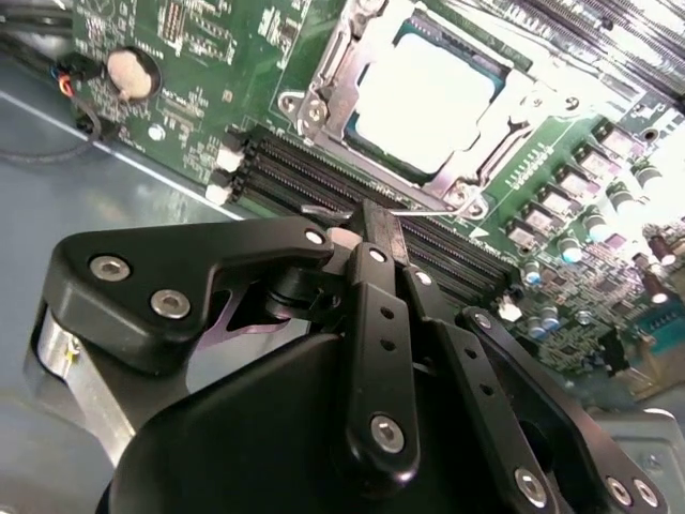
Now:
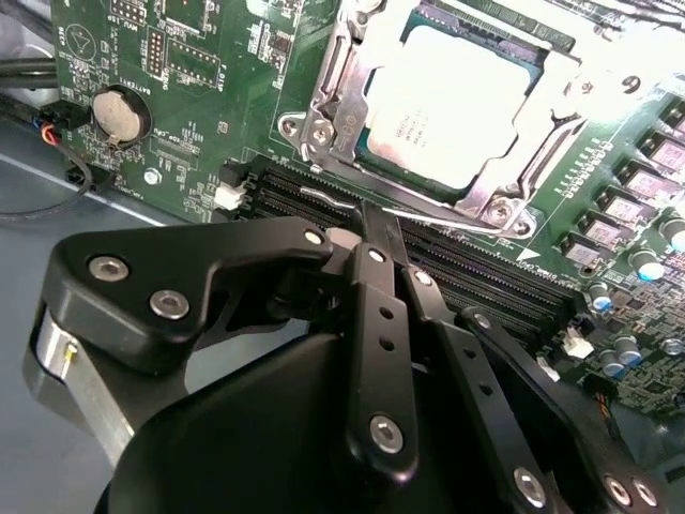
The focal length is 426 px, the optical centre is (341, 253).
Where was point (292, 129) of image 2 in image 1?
[290, 105]
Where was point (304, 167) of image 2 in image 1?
[297, 140]
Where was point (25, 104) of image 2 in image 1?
[32, 48]
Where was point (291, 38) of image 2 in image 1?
[298, 26]
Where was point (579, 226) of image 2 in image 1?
[522, 213]
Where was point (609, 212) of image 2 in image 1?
[545, 204]
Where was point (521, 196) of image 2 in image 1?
[478, 184]
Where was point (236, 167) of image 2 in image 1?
[239, 135]
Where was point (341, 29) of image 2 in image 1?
[343, 26]
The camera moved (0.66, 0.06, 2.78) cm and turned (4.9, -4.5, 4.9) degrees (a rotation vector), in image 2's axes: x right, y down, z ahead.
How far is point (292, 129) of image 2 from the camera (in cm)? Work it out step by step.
Same point in image 1: (290, 105)
Lens distortion: small
Without the rotation = (290, 105) rotated by (-4.9, 4.5, -4.9) degrees = (314, 149)
Parallax in x = 314 − 292 = 22 px
Pixels from centre = 314 − 341 = -27 px
Depth = (focal length × move right − pixels from centre × move ahead) / parallax = (426 × 0.66 − (-27) × 2.78) / 22 = (281.16 − (-75.06)) / 22 = 356.22 / 22 = 16.2 cm
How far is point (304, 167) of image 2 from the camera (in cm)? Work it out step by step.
Same point in image 1: (297, 140)
Lens distortion: small
Without the rotation = (297, 140) rotated by (-4.9, 4.5, -4.9) degrees = (323, 181)
Parallax in x = 323 − 304 = 19 px
Pixels from centre = 323 − 341 = -18 px
Depth = (focal length × move right − pixels from centre × move ahead) / parallax = (426 × 0.66 − (-18) × 2.78) / 19 = (281.16 − (-50.04)) / 19 = 331.2 / 19 = 17.4 cm
